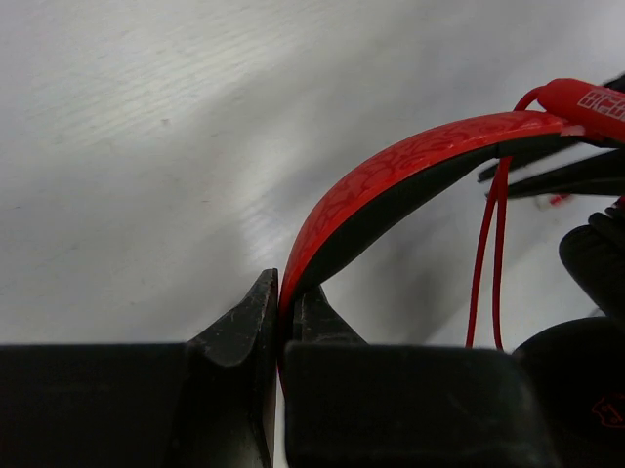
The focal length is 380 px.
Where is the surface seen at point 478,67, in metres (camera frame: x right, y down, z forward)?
(0.102, -0.100, 0.224)

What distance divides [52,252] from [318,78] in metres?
0.141

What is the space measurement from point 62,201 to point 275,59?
11.0 centimetres

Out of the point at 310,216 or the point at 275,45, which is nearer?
the point at 310,216

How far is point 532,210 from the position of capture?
0.878 feet

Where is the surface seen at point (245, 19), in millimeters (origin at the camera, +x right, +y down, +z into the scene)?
(-26, -96, 166)

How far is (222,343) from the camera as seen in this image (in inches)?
3.11

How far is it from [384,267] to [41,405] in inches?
8.07

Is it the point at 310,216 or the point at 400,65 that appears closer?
the point at 310,216

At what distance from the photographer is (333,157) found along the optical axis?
19.8 cm

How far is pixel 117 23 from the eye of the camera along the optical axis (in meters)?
0.148

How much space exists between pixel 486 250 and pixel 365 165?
184mm

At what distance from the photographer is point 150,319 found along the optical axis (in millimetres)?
176

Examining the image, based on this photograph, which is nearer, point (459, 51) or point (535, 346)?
point (535, 346)

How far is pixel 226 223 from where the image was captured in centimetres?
18.2

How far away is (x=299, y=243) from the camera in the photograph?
11.7cm

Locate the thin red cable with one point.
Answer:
(498, 253)

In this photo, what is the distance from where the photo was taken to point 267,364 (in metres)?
0.088
